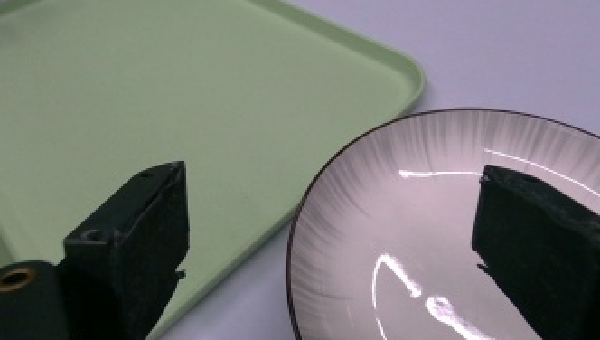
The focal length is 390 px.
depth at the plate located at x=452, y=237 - 7.8 in
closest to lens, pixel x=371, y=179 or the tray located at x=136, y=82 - pixel x=371, y=179
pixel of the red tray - not in this picture
